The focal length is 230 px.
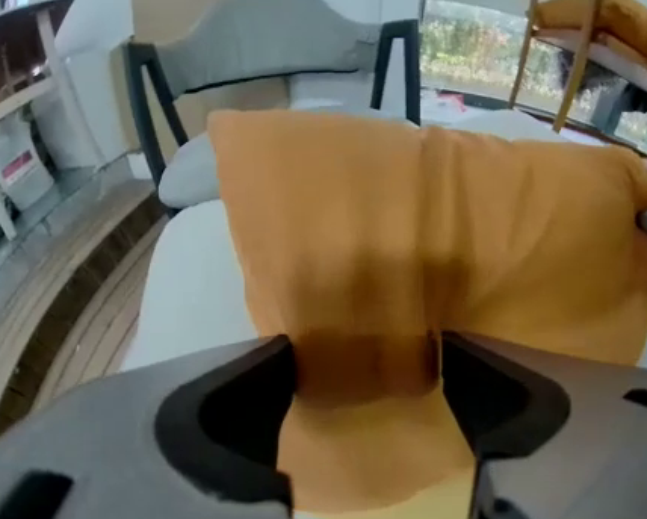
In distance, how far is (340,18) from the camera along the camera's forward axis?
38.5 centimetres

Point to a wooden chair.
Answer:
[564, 38]

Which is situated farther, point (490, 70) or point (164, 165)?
point (490, 70)

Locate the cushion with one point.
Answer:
(443, 235)

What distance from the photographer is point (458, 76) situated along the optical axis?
62.1 cm

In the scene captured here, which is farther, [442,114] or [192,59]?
[442,114]

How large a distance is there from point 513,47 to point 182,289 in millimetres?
1146

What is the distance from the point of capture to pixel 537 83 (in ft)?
1.671

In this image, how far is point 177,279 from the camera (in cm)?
24.0

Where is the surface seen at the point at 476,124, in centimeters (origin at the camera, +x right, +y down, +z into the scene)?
(22.1, -19.5, 25.0)

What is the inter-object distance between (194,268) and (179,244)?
3.5cm

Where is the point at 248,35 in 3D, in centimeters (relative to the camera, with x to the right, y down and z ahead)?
(-21.2, -53.3, 40.4)

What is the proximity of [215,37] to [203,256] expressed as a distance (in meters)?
0.523

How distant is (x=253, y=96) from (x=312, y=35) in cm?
28.5

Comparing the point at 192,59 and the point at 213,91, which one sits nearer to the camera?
the point at 192,59

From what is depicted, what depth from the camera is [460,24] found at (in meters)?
0.453

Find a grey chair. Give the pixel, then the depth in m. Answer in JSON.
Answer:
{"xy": [278, 38], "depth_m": 0.426}

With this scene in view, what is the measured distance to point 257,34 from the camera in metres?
0.409

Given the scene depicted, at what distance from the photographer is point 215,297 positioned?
0.232 metres

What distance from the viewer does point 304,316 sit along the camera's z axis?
3.53 inches
